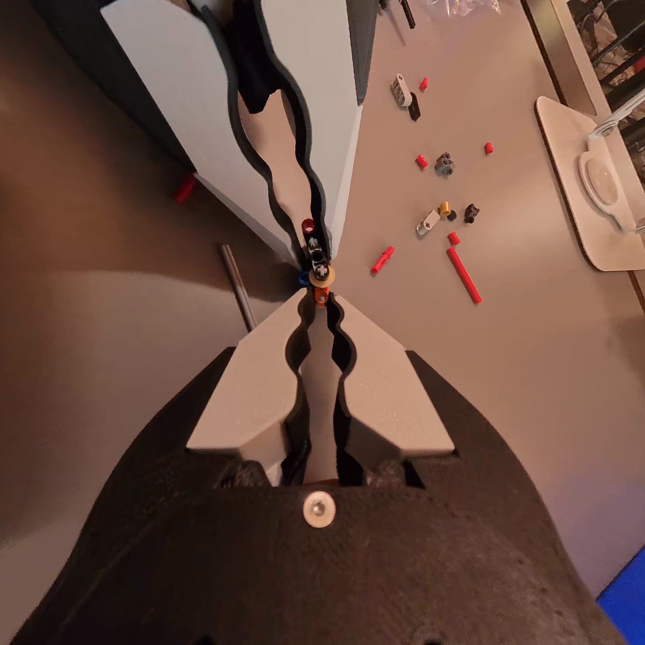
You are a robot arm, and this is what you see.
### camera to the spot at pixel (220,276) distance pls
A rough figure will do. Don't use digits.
fourteen centimetres

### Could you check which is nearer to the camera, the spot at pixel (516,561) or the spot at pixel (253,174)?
the spot at pixel (516,561)

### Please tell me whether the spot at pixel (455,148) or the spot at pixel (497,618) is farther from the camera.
the spot at pixel (455,148)

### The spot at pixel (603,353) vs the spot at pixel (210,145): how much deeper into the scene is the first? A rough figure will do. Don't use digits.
eighteen centimetres

